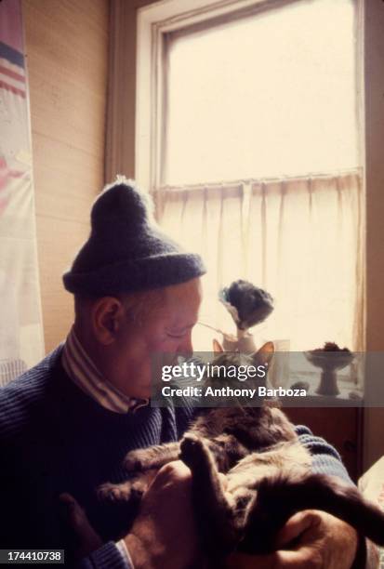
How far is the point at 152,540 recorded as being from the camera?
0.45 meters

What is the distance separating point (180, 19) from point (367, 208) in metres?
1.31

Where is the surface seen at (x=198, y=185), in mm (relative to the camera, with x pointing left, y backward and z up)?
(-30, -1940, 450)

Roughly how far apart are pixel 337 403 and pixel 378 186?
0.76 metres

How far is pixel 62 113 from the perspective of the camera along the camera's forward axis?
1819mm

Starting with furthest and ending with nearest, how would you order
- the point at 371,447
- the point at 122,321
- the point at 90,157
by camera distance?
1. the point at 90,157
2. the point at 371,447
3. the point at 122,321

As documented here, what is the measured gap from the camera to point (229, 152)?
1.93 metres

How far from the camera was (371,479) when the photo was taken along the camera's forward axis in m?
0.91

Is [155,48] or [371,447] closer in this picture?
[371,447]

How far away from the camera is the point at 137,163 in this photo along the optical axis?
6.65 ft

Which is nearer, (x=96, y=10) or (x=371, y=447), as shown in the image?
(x=371, y=447)

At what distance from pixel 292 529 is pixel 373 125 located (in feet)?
4.68

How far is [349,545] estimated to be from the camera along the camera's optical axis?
0.50 m

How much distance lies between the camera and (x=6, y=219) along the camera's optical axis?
4.81 ft

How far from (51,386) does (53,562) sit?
23cm

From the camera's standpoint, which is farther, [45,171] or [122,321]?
[45,171]

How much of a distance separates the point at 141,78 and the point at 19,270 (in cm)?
114

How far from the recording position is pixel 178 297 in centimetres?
59

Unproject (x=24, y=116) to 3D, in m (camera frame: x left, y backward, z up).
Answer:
(0.61, -1.55, 0.61)

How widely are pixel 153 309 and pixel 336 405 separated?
1027mm

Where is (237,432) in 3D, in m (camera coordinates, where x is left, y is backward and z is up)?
(-0.08, -0.71, -0.25)

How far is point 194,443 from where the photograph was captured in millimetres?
490

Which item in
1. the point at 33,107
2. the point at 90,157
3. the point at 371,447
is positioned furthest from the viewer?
the point at 90,157
